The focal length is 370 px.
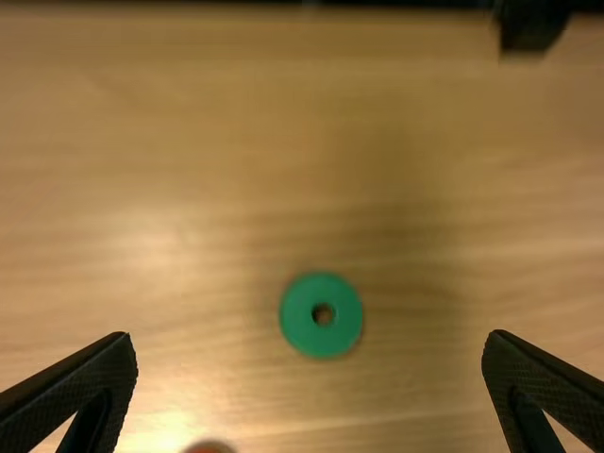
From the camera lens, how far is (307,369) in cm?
25.7

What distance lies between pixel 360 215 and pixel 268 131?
0.104 metres

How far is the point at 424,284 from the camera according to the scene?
28.3 centimetres

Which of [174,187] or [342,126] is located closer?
[174,187]

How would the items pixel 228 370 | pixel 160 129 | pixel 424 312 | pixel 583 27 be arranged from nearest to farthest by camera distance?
1. pixel 228 370
2. pixel 424 312
3. pixel 160 129
4. pixel 583 27

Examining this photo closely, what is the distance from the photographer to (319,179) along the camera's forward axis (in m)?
0.300

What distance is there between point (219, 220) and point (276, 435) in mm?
155

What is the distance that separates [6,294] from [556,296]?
407mm

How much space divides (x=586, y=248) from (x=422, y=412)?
0.645 ft

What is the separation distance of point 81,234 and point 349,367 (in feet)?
0.709

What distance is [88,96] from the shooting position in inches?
11.83

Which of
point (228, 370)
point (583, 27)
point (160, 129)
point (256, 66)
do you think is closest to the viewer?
point (228, 370)

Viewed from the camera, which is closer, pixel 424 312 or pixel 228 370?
pixel 228 370

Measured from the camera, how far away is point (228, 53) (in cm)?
32.7

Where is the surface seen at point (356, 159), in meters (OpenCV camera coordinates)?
(0.043, -0.055, 0.309)

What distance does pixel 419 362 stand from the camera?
0.266m

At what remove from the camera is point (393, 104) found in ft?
1.078

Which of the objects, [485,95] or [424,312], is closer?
[424,312]

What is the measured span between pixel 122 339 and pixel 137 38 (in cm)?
32.8

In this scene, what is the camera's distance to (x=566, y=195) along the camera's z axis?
319 millimetres

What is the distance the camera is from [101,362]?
0.231 feet

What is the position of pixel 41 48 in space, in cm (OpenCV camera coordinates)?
(-22.3, -14.9, 30.9)

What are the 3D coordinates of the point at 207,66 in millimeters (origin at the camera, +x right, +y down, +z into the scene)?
(-86, -138, 321)
